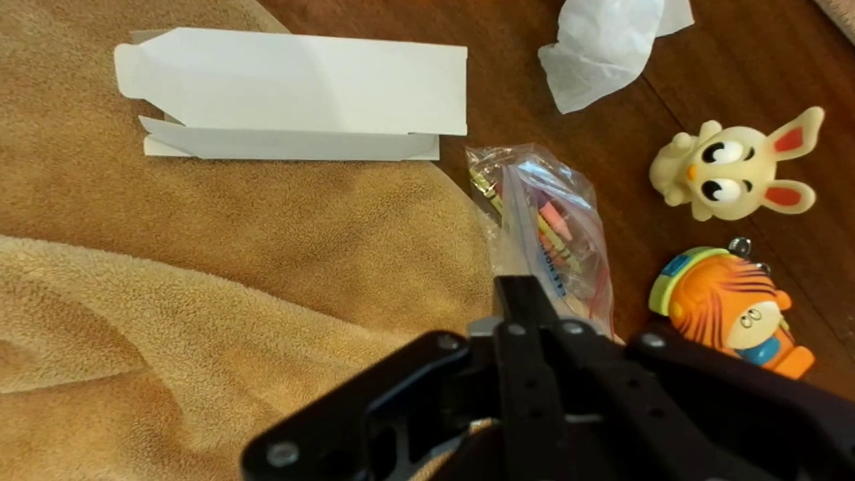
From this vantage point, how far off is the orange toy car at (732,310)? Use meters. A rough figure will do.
Roughly 0.37m.
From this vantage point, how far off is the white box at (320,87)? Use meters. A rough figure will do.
Roughly 0.29m.
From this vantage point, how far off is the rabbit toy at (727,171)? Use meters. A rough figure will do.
Roughly 0.31m.
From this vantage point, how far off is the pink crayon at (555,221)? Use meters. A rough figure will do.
Roughly 0.36m.
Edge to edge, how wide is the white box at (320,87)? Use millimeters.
Maybe 74mm.
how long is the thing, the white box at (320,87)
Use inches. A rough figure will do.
It measures roughly 8in.
